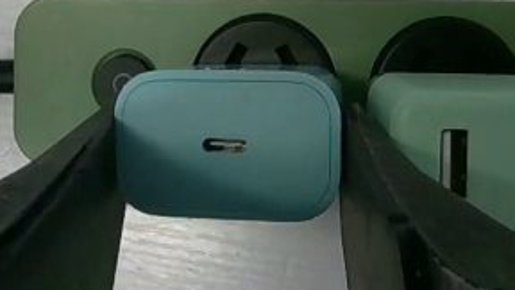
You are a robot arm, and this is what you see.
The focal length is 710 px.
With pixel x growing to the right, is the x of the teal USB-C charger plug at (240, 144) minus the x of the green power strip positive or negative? Positive
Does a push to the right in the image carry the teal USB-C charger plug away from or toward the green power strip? Away from
